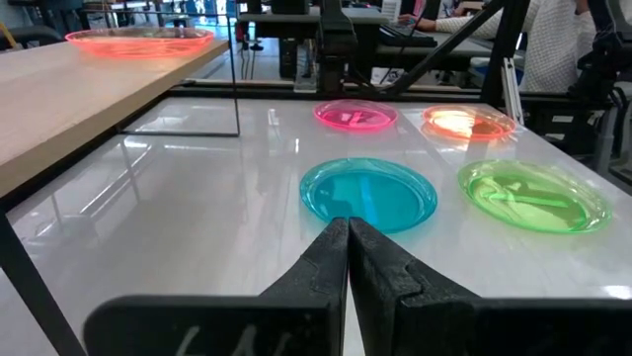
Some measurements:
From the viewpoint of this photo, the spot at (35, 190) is 39 cm away.
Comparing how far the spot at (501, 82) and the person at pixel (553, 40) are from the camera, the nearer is the spot at (501, 82).
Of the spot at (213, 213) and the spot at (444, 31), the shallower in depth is the spot at (213, 213).
